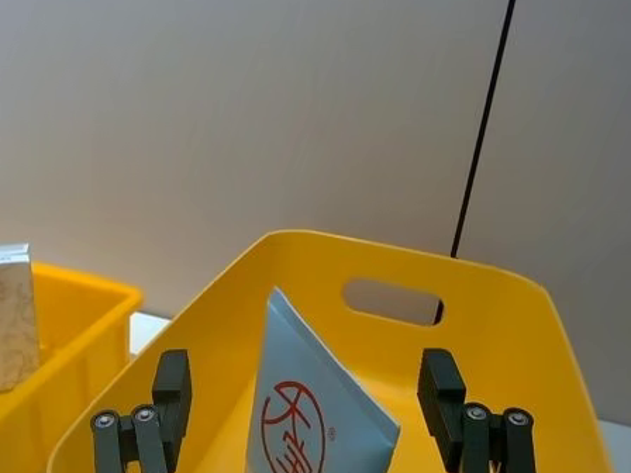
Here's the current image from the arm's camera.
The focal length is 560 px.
camera to the spot at pixel [157, 159] longer than camera to the spot at pixel [503, 399]? yes
Which one is more in the foreground, the spot at pixel [444, 437] or the spot at pixel [111, 375]? spot at pixel [444, 437]
Estimate depth: the spot at pixel [66, 92]. (Unit: meters) 0.451
Depth comparison between the spot at pixel [507, 453] and the spot at pixel [117, 204]: which is farther? spot at pixel [117, 204]
